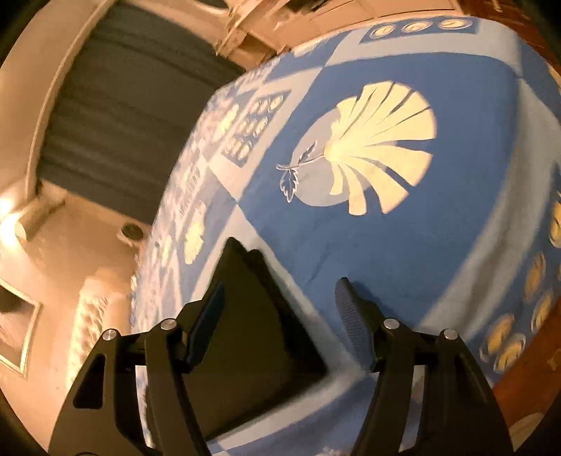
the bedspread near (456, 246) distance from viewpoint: 80 millimetres
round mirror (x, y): not in this picture
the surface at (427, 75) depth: 109 millimetres
